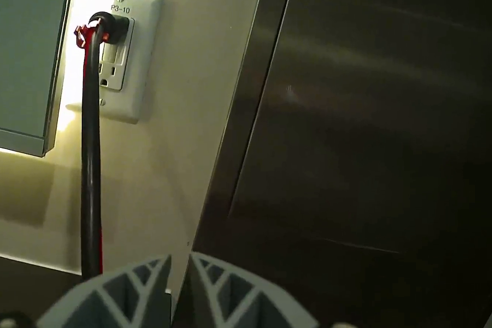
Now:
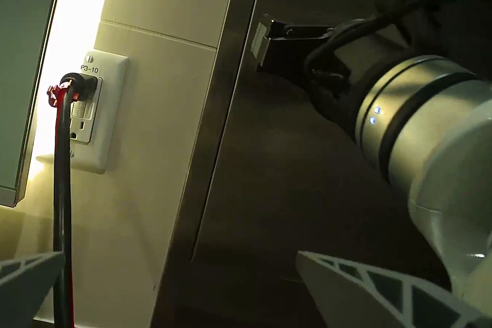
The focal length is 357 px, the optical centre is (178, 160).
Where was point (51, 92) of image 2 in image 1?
[78, 31]
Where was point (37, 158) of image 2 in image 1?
[67, 106]
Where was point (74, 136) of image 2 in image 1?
[105, 82]
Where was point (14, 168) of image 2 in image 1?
[42, 117]
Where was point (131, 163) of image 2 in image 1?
[165, 113]
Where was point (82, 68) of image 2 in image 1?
[112, 8]
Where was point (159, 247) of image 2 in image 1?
[193, 202]
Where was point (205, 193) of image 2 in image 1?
[244, 146]
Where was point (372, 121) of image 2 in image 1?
moved
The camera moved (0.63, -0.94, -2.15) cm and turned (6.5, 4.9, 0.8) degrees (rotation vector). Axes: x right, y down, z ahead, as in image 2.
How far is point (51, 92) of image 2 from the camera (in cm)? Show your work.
In image 1: (78, 31)
Lens distortion: small
Without the rotation = (78, 31) rotated by (-6.5, -4.9, -0.8) degrees = (47, 74)
Disparity in y = 74 - 92 = -18 px
Pixels from centre = 74 - 160 = -86 px
Depth = (focal length * move down - pixels from centre * move ahead) / disparity = (357 * (-0.94) - (-86) * (-2.15)) / (-18) = (-335.58 - 184.9) / (-18) = -520.48 / (-18) = 28.9 cm
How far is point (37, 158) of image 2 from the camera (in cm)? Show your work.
In image 1: (67, 106)
Lens distortion: small
Without the rotation = (67, 106) rotated by (-6.5, -4.9, -0.8) degrees = (33, 148)
Disparity in y = 148 - 158 = -10 px
Pixels from centre = 148 - 160 = -12 px
Depth = (focal length * move down - pixels from centre * move ahead) / disparity = (357 * (-0.94) - (-12) * (-2.15)) / (-10) = (-335.58 - 25.8) / (-10) = -361.38 / (-10) = 36.1 cm
